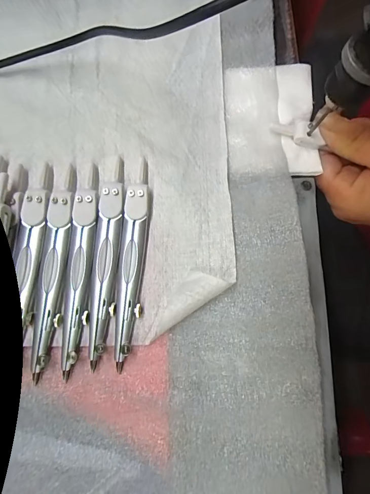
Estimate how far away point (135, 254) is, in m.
0.18
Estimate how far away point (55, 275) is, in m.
0.18
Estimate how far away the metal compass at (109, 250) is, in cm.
18.8
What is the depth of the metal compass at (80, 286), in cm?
18.6
